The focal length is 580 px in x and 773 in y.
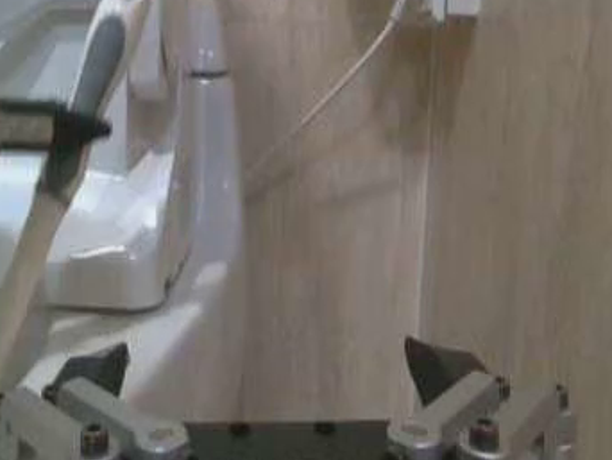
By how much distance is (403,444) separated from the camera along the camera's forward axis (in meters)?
0.129

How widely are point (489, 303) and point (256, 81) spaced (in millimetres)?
353

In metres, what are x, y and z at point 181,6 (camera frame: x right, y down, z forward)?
(-0.100, -0.133, 0.445)

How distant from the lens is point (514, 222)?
1.728 ft

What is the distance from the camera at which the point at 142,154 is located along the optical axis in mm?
413

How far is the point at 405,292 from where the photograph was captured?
805mm

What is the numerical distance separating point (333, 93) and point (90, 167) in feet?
1.333

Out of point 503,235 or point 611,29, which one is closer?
point 611,29

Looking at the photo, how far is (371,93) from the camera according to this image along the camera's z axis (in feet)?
2.480

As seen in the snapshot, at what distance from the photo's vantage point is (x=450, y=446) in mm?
136

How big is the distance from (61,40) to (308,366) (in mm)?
520

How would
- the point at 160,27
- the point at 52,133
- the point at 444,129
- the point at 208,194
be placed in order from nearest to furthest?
the point at 52,133 < the point at 160,27 < the point at 208,194 < the point at 444,129

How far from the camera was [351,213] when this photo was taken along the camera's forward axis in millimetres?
781

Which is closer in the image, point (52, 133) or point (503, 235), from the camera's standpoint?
point (52, 133)

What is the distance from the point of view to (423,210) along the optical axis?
78.8cm

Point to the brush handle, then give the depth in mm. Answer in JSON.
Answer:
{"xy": [99, 65], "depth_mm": 302}

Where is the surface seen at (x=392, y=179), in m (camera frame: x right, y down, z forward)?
(0.111, -0.050, 0.777)

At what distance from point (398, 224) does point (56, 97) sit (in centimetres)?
49.9
